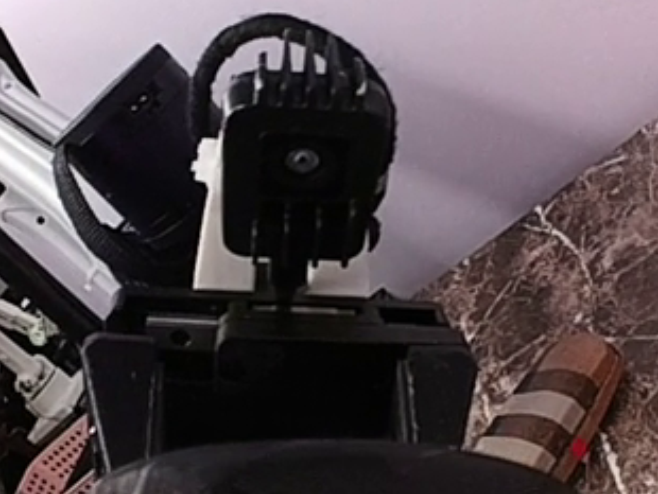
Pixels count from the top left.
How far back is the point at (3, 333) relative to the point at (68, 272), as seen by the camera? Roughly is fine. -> About 21 inches further away.
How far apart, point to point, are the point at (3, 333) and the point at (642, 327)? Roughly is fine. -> About 49 inches, straight-line.
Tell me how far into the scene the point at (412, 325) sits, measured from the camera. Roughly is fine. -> Looks like 8 inches.
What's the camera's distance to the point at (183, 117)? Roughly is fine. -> I'd say 10 inches.
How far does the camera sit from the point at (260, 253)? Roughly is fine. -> Close to 7 inches.
